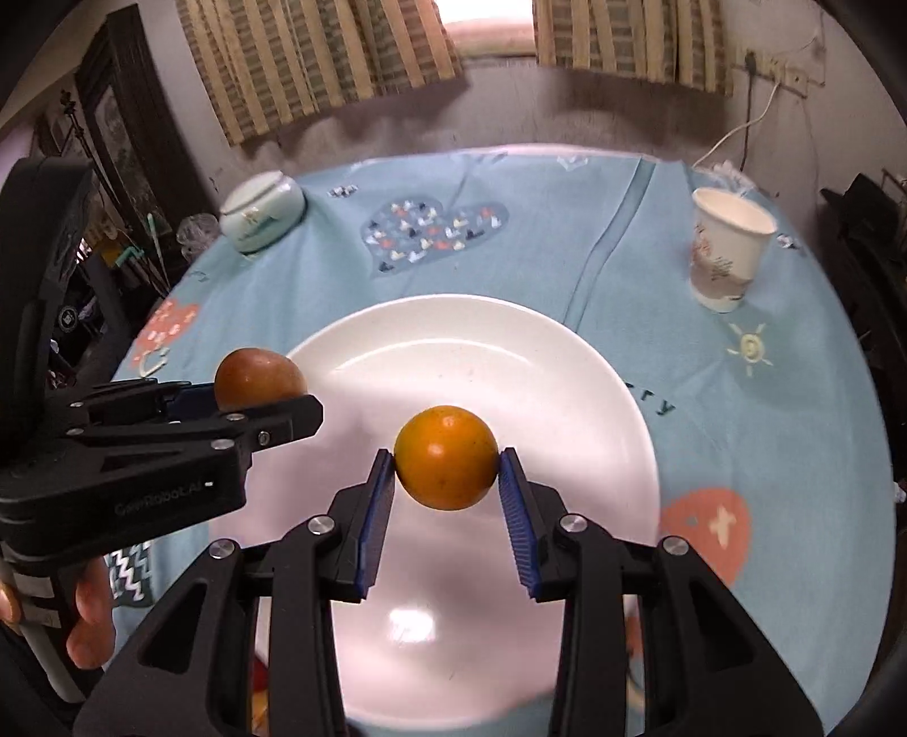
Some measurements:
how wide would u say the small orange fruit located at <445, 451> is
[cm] 4 cm
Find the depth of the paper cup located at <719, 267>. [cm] 19 cm
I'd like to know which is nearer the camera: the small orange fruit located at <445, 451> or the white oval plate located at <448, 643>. the small orange fruit
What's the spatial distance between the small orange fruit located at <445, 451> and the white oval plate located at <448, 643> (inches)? 4 in
